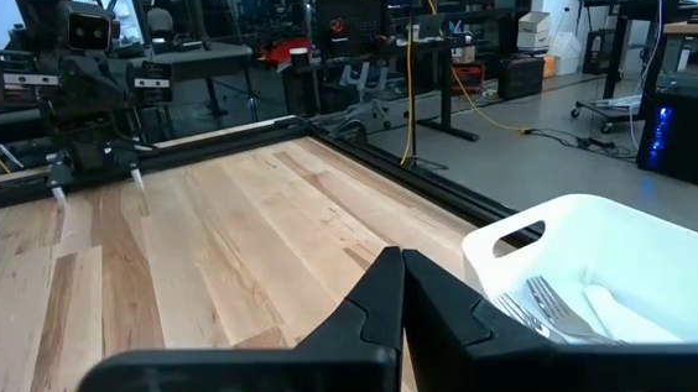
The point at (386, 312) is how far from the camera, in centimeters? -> Roughly 6.8 cm.
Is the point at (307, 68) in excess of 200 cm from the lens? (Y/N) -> Y.
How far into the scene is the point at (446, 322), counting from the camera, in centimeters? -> Roughly 6.5 cm.
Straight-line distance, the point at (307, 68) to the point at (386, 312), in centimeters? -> Roughly 258.9 cm.
